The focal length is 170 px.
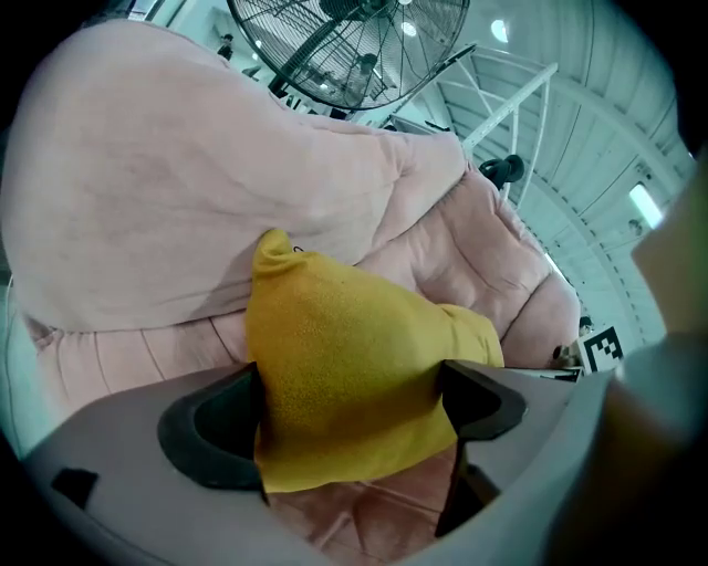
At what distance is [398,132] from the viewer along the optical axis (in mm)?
236

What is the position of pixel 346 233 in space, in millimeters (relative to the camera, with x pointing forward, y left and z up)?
(201, 13, 60)

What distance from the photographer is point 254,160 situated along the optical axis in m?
0.076

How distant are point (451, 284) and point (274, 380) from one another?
14.16 inches

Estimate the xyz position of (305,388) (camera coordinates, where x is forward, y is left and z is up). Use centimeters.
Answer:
(7.9, 2.8, -5.8)

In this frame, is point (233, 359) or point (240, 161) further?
point (233, 359)

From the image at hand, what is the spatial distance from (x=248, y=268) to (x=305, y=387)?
0.086m

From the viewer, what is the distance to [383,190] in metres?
0.235

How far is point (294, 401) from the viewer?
0.078 meters

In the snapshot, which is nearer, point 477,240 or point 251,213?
point 251,213

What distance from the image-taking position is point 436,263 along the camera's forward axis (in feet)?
1.100

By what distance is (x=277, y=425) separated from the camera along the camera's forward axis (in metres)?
0.075

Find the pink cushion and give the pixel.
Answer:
(167, 167)

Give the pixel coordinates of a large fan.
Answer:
[342,45]

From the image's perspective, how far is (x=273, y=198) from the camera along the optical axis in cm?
9.8

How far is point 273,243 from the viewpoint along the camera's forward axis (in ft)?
0.366

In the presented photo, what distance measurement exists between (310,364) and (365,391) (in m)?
0.034

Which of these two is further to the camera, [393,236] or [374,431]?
[393,236]

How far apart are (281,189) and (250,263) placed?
0.056m
